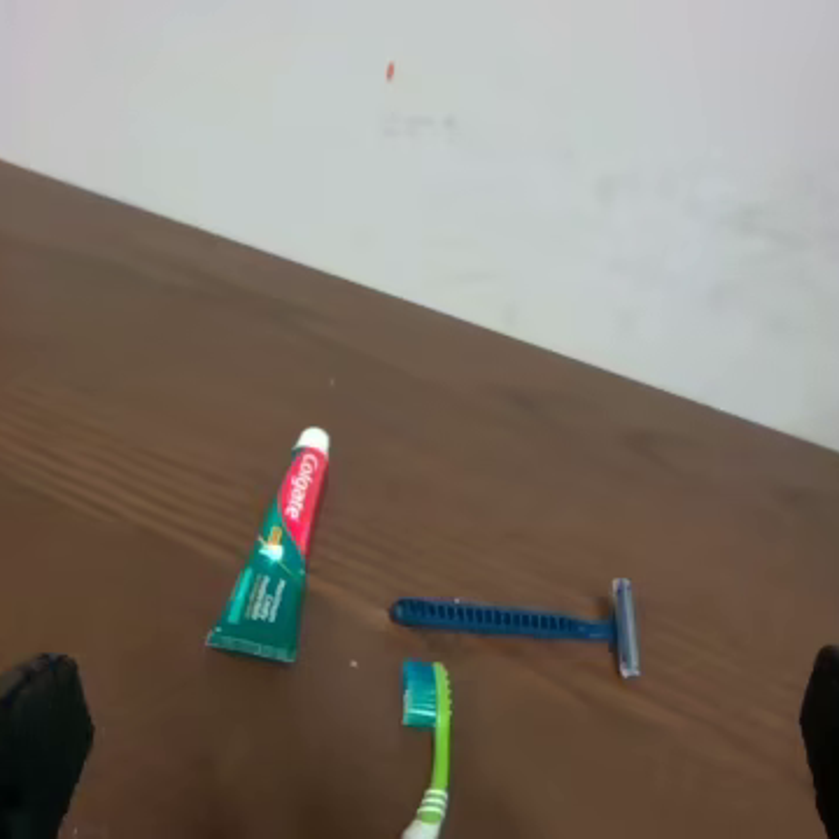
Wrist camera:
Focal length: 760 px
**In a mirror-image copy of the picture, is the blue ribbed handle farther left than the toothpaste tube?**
yes

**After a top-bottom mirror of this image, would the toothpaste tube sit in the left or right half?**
left

